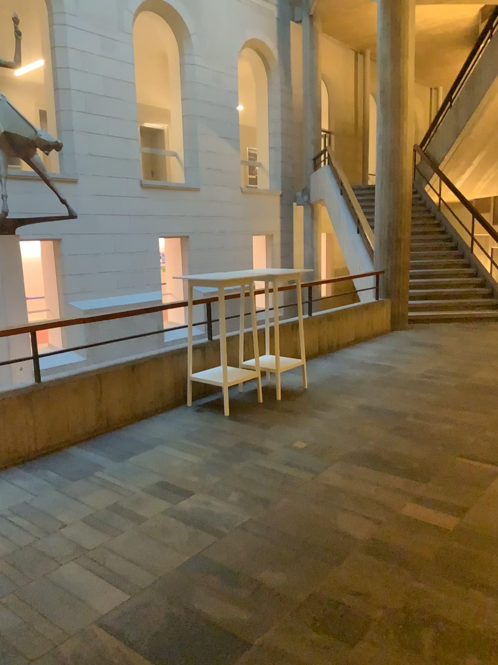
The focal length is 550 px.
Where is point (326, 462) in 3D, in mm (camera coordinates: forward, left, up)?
(3699, -530, -919)

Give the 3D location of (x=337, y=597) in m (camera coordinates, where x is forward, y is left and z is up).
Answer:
(2.33, -0.38, -1.15)

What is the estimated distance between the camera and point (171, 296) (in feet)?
15.5

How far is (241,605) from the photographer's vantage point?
2289 mm

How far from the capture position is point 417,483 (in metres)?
3.34

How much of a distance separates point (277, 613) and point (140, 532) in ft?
3.08

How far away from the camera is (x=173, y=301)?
15.5 ft

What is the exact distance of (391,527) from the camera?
286 cm

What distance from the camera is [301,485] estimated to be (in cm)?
337

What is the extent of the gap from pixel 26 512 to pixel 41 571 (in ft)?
2.10

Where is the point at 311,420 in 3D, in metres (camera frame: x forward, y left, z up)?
(4.51, -0.52, -0.78)

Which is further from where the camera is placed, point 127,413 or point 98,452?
point 127,413

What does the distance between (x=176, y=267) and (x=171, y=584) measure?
111 inches

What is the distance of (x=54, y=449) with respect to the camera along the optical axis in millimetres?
4086

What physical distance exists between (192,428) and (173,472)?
85 centimetres

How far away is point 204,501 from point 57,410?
1.52 meters

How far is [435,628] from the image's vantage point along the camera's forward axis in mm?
2141

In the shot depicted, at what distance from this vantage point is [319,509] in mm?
3072

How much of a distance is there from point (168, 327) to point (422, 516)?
8.69 ft
